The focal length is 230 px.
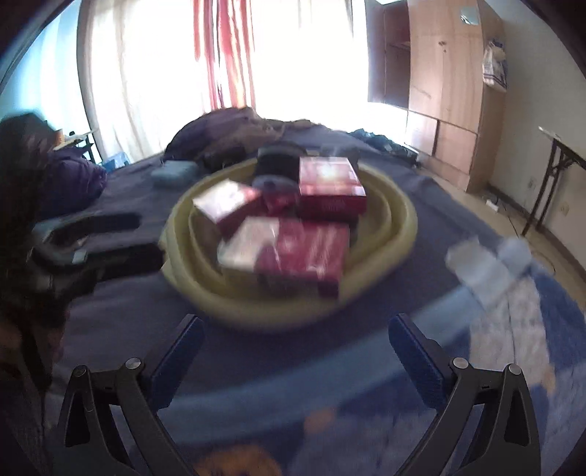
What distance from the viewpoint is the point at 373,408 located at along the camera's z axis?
9.6 centimetres

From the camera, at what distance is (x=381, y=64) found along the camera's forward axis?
1.335 m

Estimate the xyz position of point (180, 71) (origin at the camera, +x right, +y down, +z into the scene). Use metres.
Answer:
(-0.831, -1.294, 1.106)

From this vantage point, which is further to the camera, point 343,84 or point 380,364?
point 343,84

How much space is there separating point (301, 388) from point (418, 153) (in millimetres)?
1798

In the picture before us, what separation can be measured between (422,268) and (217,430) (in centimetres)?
18.3

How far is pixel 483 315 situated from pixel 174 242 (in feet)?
0.880

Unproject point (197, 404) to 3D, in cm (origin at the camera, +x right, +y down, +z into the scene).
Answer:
(-5.8, 9.3, 10.3)

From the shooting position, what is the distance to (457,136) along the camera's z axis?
1.092m

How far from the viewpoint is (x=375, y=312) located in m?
0.145

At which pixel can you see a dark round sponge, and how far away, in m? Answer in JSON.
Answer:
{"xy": [276, 162], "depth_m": 0.249}

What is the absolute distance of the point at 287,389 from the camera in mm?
112

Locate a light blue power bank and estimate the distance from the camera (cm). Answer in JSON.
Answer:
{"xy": [174, 174], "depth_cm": 35.9}

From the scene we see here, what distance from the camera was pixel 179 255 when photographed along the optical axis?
0.184 meters

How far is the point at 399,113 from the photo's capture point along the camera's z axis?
1507 mm

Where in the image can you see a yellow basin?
(399,227)

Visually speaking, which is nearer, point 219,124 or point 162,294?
point 162,294

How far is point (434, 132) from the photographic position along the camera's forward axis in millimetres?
1263

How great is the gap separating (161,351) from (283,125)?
573mm

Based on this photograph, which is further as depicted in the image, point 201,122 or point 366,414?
point 201,122
